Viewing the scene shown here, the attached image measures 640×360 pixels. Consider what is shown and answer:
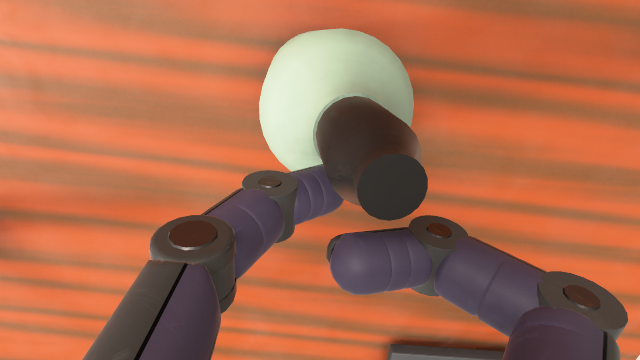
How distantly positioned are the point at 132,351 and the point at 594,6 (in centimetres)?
29.1

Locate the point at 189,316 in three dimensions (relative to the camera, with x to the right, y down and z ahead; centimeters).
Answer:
(-2.4, 2.5, 7.0)

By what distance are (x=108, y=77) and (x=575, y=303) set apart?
278mm

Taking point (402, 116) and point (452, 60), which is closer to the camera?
point (402, 116)

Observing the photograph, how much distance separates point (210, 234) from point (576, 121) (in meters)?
0.274

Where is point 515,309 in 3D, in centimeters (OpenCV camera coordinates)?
(4.4, 2.9, 8.6)

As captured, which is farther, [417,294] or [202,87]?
[417,294]

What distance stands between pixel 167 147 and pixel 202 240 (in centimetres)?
21.1

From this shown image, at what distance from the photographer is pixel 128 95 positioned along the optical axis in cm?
25.9

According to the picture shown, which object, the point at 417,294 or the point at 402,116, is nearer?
the point at 402,116

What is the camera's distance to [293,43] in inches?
6.06

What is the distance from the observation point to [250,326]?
14.30 inches

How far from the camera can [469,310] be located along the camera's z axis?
94 mm

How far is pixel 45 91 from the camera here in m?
0.259

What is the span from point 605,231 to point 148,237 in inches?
14.71

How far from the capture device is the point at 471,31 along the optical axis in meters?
0.238

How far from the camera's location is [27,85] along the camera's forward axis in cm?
25.7

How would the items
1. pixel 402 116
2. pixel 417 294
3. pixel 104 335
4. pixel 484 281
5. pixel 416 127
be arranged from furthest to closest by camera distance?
pixel 417 294 > pixel 416 127 > pixel 402 116 > pixel 484 281 > pixel 104 335

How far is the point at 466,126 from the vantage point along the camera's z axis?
10.51 inches

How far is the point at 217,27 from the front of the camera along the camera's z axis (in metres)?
0.238

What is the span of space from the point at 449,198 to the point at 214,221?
9.31 inches

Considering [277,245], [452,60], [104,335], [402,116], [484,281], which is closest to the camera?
[104,335]

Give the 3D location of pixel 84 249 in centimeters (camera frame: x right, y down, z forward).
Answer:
(-20.0, 5.9, 32.2)
